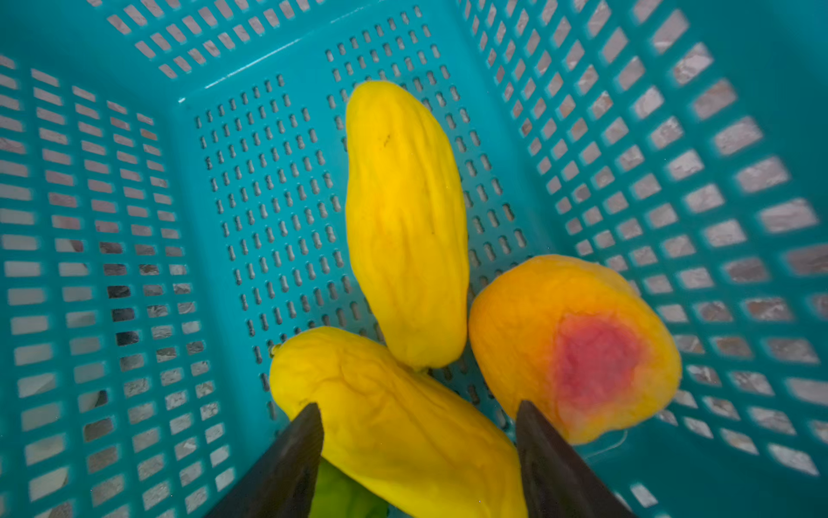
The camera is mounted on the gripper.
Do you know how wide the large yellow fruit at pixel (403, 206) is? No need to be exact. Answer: I'd say 0.06 meters.
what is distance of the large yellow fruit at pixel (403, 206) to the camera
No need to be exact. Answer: Around 0.12 meters.
